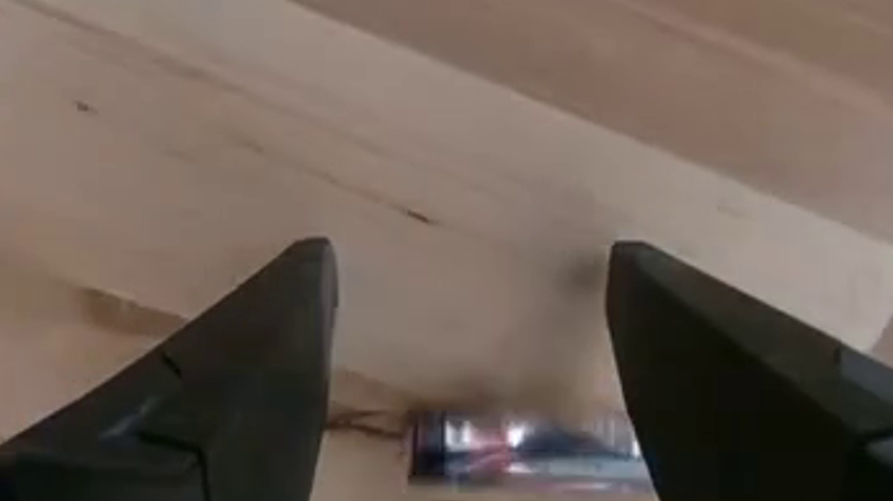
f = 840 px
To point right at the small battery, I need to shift 0.7 centimeters right and 3.0 centimeters down.
